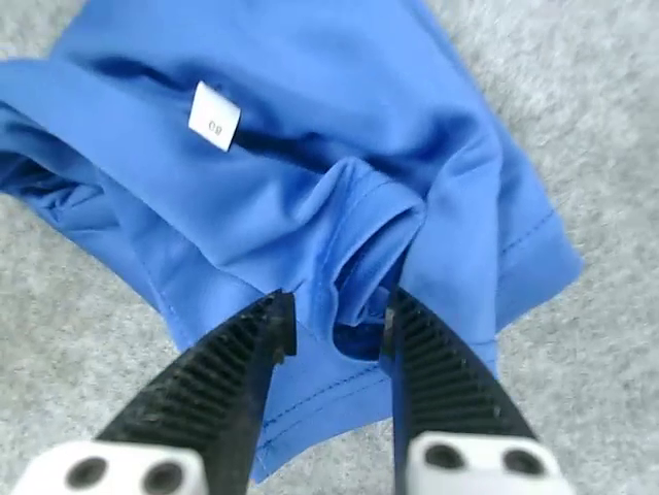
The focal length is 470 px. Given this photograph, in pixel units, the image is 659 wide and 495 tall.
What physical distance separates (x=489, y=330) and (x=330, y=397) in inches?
2.64

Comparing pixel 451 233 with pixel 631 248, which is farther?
pixel 631 248

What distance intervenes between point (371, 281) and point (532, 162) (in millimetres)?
77

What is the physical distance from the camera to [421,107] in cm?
12.9

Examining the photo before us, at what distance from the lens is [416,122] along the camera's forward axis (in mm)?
131

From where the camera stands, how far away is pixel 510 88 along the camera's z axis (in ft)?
0.519

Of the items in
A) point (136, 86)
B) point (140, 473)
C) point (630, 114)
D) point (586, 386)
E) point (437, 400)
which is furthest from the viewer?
point (586, 386)

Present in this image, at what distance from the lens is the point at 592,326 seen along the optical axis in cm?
19.1

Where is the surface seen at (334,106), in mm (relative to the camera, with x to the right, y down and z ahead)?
(3, -37, 130)

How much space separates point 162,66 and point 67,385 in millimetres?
145

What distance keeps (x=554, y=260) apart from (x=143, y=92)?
135 mm

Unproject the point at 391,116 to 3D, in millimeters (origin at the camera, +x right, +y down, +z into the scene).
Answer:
(19, -35, 131)

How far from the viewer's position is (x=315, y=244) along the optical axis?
0.148 meters

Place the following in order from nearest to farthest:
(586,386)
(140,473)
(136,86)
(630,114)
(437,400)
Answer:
(140,473), (437,400), (136,86), (630,114), (586,386)

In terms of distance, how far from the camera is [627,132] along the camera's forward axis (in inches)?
6.45

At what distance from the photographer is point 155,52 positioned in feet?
0.406

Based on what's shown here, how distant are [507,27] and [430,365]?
114mm

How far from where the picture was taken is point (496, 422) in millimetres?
87

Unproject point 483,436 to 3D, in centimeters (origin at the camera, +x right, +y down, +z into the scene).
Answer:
(2.8, 3.4, 8.2)

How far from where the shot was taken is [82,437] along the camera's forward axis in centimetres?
20.7

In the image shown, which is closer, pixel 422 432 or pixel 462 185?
pixel 422 432

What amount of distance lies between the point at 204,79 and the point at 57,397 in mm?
155
